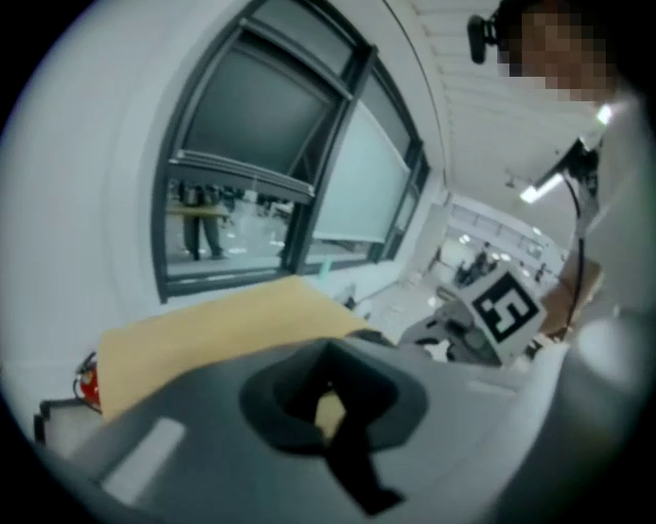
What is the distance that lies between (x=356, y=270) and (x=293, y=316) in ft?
5.337

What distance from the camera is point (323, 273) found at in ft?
4.563

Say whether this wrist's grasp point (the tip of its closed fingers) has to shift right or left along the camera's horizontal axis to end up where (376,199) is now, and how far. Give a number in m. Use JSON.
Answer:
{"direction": "right", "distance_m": 0.544}

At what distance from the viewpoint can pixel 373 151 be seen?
4.295ft

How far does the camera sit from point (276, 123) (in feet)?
2.530

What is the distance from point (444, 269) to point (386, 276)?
3.965 m

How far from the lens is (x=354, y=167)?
49.09 inches

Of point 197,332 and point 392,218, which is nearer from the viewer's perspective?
point 197,332

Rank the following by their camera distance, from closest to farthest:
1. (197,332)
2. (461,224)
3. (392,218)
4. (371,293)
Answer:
(197,332), (371,293), (392,218), (461,224)

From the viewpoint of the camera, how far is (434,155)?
6.584 ft

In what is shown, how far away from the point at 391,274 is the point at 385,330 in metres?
1.118

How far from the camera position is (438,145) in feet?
5.668

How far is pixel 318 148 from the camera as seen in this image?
926mm

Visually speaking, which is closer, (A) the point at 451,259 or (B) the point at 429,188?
(B) the point at 429,188

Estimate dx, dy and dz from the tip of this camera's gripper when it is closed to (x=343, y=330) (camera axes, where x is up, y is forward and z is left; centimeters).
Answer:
(-13.5, 28.9, -3.1)

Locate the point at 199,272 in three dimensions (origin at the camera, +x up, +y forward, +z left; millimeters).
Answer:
(-77, 843, 855)

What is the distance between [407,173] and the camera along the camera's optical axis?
1950mm

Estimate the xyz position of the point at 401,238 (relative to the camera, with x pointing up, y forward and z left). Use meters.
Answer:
(0.427, 2.817, -1.382)

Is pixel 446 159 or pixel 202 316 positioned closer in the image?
pixel 202 316

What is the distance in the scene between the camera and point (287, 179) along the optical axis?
83.0 centimetres

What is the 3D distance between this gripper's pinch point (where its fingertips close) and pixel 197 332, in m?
0.339

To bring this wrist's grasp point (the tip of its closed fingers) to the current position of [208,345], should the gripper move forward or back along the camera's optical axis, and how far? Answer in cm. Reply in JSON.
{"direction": "forward", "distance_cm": 13.1}

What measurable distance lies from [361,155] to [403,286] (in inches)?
93.57

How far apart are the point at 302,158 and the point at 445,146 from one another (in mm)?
2229

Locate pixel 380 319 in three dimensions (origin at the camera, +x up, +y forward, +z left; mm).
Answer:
(-661, 1628, -573)

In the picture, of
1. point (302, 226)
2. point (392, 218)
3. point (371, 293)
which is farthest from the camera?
point (392, 218)

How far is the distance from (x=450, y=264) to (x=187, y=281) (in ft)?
20.794
